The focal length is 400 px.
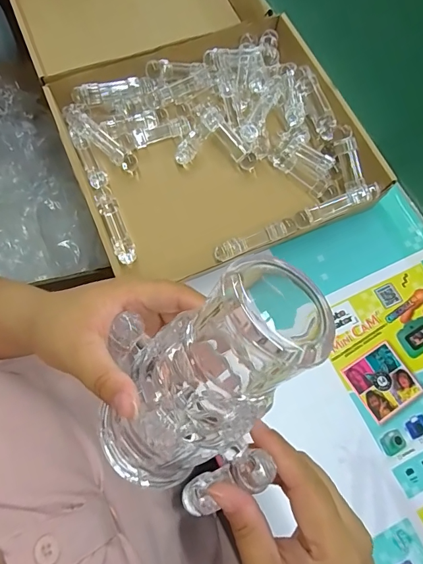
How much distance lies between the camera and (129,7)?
0.628 meters

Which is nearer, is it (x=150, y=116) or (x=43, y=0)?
(x=150, y=116)

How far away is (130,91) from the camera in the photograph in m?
0.472

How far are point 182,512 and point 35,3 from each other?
73.0 cm

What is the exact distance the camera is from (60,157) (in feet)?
2.351

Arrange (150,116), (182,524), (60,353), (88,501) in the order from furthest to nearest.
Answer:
(150,116) > (182,524) > (88,501) > (60,353)

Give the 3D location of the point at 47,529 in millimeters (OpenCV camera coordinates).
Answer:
(-98, 146, 242)

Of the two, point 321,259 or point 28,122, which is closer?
point 321,259

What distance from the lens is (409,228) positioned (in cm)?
47.5

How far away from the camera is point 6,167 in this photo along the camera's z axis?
2.267 feet

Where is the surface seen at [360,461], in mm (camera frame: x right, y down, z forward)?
(143, 171, 402)

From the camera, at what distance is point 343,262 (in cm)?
46.5

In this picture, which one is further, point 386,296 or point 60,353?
point 386,296

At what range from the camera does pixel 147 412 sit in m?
0.216

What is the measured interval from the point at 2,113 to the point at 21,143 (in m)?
0.097

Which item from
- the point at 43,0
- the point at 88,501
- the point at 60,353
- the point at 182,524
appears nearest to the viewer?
the point at 60,353

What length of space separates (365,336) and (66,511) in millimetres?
325

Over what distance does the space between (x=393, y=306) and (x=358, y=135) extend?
19.7 cm

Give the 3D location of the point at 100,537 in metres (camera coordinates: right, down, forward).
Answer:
(-0.073, 0.166, 0.268)

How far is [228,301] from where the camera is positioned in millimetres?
173

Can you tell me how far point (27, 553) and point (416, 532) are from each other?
0.337 m

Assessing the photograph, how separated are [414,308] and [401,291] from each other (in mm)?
23

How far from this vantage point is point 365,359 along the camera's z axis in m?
0.433
